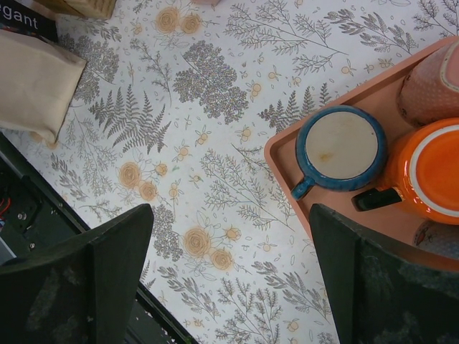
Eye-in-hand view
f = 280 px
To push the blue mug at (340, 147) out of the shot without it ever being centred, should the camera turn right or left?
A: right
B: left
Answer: B: left
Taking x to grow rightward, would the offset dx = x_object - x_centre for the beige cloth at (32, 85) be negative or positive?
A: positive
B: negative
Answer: B: negative
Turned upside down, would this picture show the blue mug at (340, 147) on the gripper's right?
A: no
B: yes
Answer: A: no
